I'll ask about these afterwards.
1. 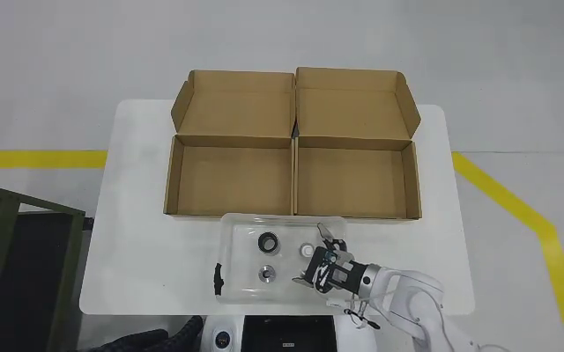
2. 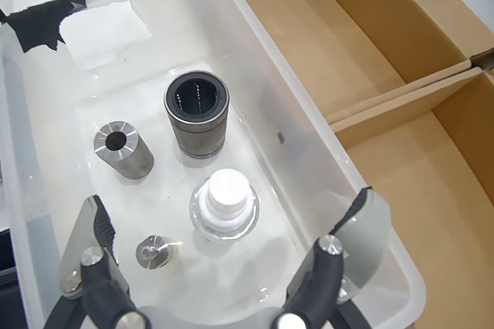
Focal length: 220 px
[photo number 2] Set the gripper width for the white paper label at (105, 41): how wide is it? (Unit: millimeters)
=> around 44 mm
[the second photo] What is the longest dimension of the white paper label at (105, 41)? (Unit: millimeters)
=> around 70 mm
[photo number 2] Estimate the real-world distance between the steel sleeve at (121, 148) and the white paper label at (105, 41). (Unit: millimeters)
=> around 111 mm
